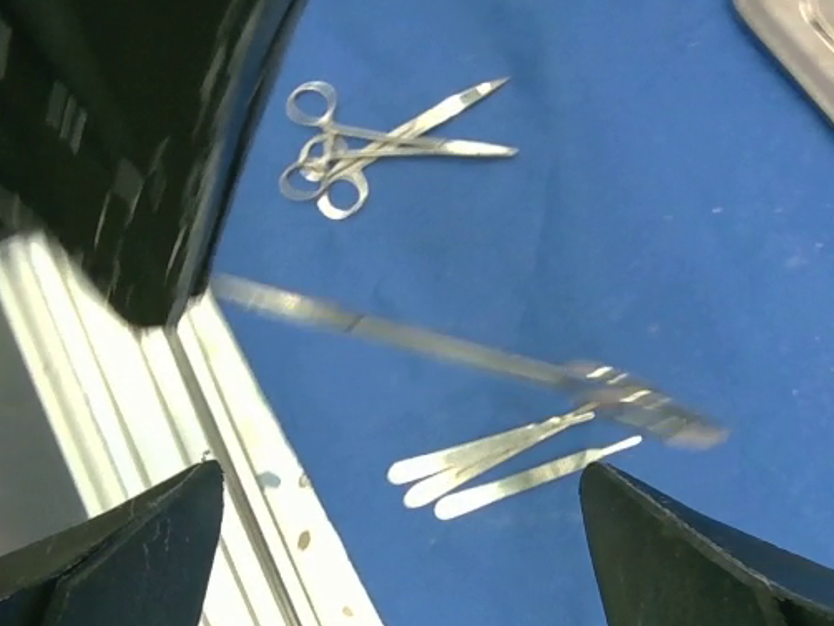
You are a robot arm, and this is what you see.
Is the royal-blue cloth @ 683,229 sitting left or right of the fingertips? right
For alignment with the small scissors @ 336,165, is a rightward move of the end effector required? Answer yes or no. no
